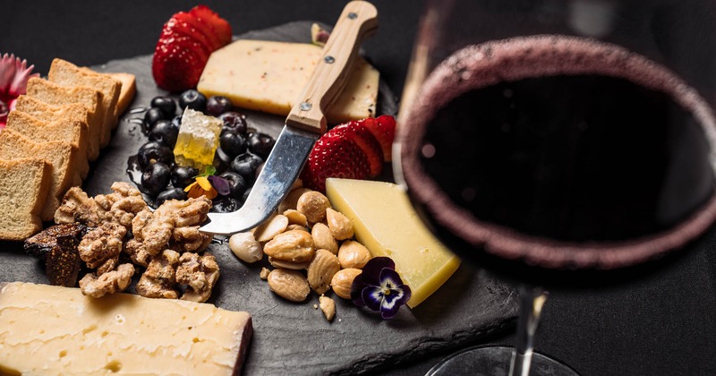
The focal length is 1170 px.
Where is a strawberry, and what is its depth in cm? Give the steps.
Position in the image: (187, 47)
Edge pixels: (159, 86), (213, 12)
Size in pixels = √((213 − 159)² + (86 − 12)²) = 92 px
Actual size ≈ 5.2 cm
Depth = focal length × actual size ÷ size in pixels = 1170 × 5.2 ÷ 92 = 66.1 cm
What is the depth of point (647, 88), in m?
0.419
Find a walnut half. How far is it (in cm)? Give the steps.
Position in the image: (107, 281)
Edge pixels: (81, 290), (133, 273)
Size in pixels = √((133 − 81)² + (290 − 273)²) = 55 px
Actual size ≈ 2.5 cm
Depth = focal length × actual size ÷ size in pixels = 1170 × 2.5 ÷ 55 = 53.2 cm
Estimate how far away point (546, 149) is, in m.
0.402
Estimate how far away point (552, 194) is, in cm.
40.0
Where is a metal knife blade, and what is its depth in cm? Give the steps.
Position in the image: (268, 183)
Edge pixels: (225, 234), (311, 132)
Size in pixels = √((311 − 225)² + (234 − 132)²) = 133 px
Actual size ≈ 6.6 cm
Depth = focal length × actual size ÷ size in pixels = 1170 × 6.6 ÷ 133 = 58.1 cm
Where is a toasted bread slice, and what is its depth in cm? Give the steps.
Position in the image: (94, 81)
Edge pixels: (55, 57), (116, 123)
Size in pixels = √((116 − 55)² + (123 − 57)²) = 90 px
Actual size ≈ 4.8 cm
Depth = focal length × actual size ÷ size in pixels = 1170 × 4.8 ÷ 90 = 62.4 cm
